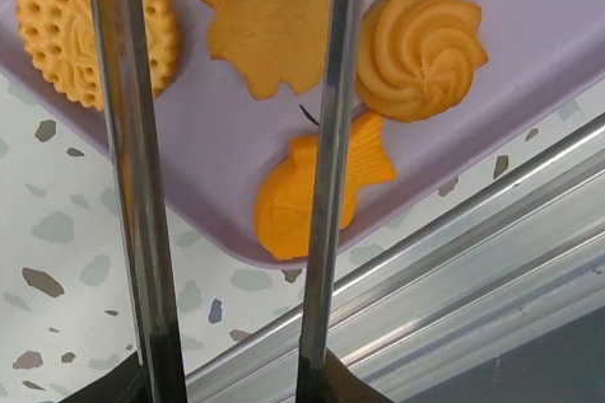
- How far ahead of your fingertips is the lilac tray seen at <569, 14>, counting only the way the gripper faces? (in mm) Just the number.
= 75
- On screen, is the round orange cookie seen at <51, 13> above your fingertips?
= yes
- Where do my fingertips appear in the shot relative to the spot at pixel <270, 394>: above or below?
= above
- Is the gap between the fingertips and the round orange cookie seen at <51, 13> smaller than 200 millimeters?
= yes
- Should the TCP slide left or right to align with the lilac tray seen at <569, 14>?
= right
